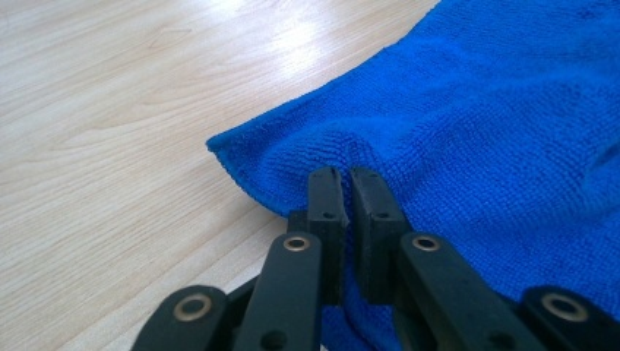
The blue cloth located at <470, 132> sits 12.8 cm from the camera.
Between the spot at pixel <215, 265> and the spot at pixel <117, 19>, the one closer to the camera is the spot at pixel <215, 265>.
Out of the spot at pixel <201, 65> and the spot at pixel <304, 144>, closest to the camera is the spot at pixel <304, 144>.
